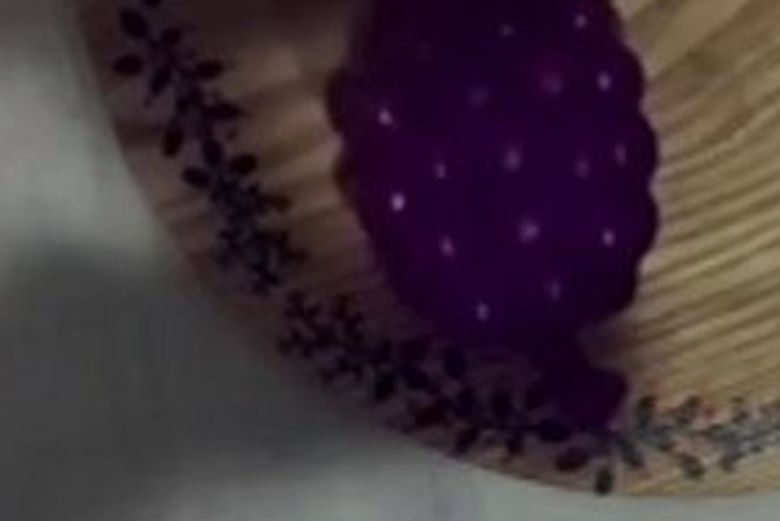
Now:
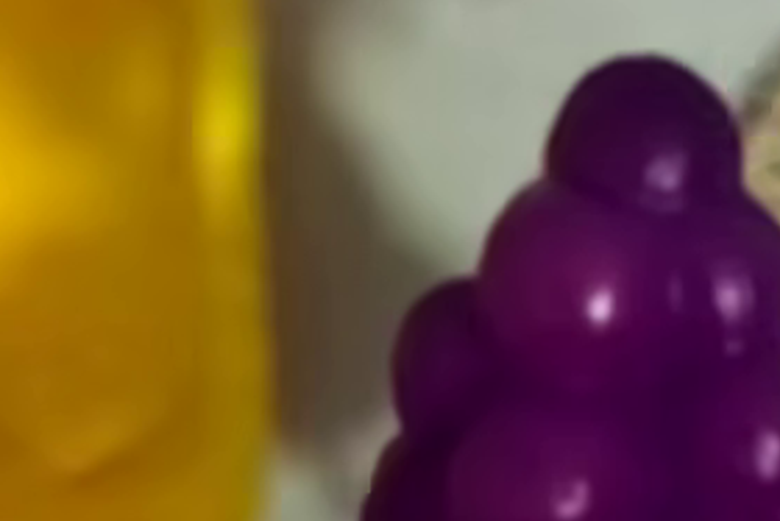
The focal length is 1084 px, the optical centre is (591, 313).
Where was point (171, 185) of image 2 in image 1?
out of view
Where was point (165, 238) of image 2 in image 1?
out of view
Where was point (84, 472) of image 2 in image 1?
out of view
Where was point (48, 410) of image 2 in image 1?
out of view
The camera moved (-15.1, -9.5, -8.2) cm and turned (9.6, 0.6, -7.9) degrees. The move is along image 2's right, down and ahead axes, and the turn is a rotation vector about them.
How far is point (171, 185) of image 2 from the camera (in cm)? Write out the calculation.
In image 1: out of view, so can't triangulate
Depth by eye ≈ 32.4 cm
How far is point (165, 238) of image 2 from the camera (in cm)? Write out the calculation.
In image 1: out of view, so can't triangulate
Depth by eye ≈ 32.5 cm
